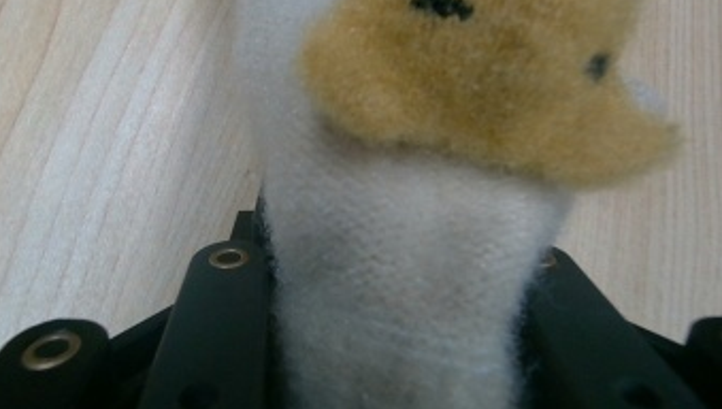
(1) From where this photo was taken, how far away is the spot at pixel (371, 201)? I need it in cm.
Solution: about 6.1 cm
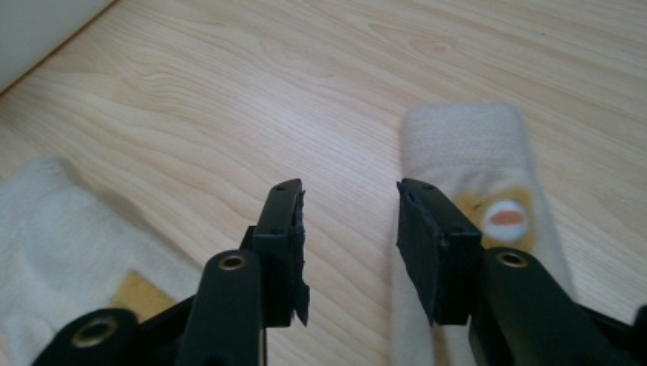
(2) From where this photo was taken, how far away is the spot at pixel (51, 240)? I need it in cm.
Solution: about 19.6 cm
